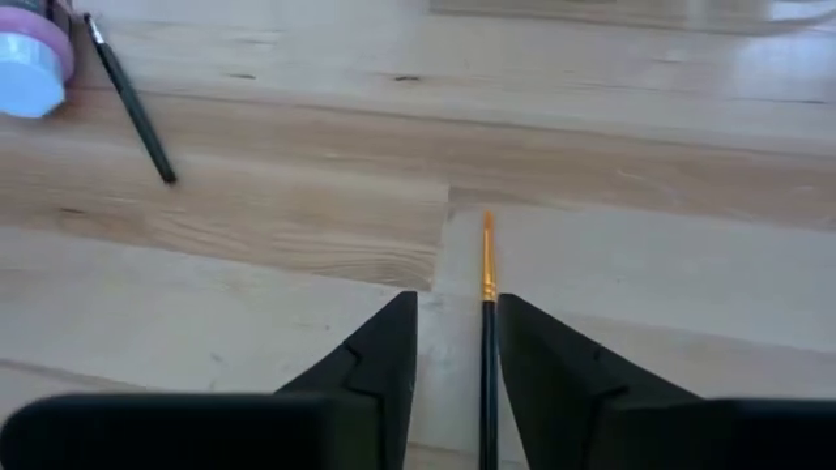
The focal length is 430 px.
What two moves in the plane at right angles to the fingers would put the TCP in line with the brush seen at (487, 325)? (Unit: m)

Translate 0.010 metres right and 0.013 metres down.

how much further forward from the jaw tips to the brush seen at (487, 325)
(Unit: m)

0.013 metres along the approach axis.

